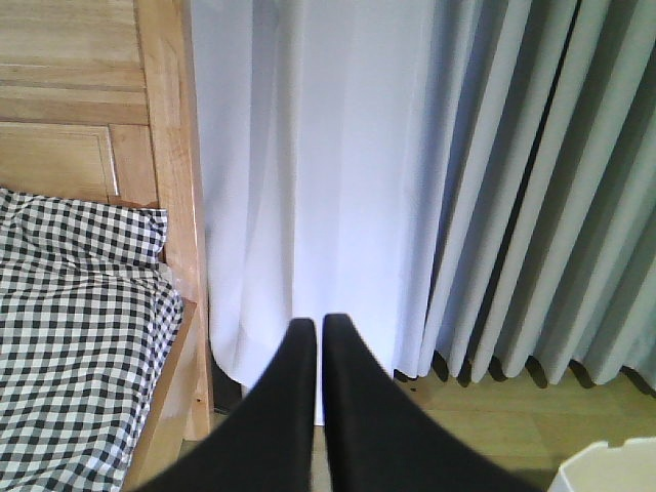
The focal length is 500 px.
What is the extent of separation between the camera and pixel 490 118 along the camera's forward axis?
1006 mm

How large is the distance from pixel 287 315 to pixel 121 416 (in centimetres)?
52.3

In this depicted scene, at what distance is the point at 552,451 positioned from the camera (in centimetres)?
121.4

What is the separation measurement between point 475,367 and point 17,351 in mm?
1047

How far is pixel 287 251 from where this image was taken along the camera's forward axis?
0.977 metres

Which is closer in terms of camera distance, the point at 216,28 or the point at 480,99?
the point at 216,28

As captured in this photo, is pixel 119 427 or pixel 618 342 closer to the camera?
pixel 119 427

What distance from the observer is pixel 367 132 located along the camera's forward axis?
0.927 metres

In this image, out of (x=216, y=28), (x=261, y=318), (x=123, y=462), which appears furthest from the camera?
(x=261, y=318)

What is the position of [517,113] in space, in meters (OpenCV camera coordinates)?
(0.404, -0.226, 1.032)

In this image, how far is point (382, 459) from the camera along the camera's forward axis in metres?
0.065

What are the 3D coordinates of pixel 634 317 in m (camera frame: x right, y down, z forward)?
(0.778, 0.224, 1.255)

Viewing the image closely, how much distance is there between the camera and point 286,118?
875 mm

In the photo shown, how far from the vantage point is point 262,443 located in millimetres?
70

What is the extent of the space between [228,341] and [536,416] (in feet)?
2.629

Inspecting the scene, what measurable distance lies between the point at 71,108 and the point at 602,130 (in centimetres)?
98.8

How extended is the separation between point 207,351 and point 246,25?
689 mm

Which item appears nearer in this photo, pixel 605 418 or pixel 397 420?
pixel 397 420

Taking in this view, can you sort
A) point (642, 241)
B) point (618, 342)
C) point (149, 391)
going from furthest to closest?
point (618, 342)
point (642, 241)
point (149, 391)

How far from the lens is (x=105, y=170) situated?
860 mm

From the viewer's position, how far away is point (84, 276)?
780mm

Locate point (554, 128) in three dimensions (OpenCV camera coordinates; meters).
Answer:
(0.466, -0.190, 1.006)
